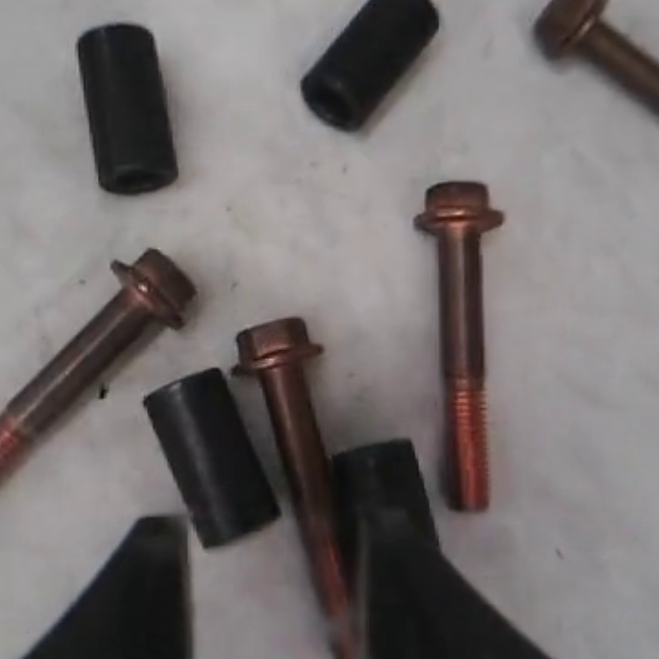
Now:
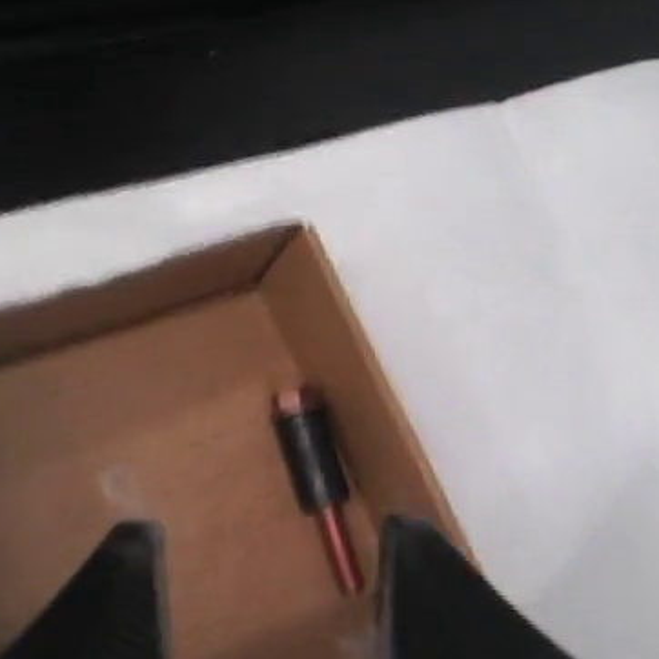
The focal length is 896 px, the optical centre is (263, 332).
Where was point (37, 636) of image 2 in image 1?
on the gripper
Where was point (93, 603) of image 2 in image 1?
on the gripper
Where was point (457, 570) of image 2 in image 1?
on the gripper
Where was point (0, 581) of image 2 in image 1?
out of view
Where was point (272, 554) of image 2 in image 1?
out of view
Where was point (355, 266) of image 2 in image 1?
out of view
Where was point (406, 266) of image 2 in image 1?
out of view
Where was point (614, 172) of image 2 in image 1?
out of view
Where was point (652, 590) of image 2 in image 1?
out of view
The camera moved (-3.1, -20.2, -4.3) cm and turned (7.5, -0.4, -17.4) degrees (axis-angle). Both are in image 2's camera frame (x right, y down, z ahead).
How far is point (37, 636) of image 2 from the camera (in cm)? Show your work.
Same point in image 1: it moves with the camera, so can't triangulate
Estimated depth ~ 8.7 cm
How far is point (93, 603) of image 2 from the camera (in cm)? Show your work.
Same point in image 1: it moves with the camera, so can't triangulate
Estimated depth ~ 9.2 cm
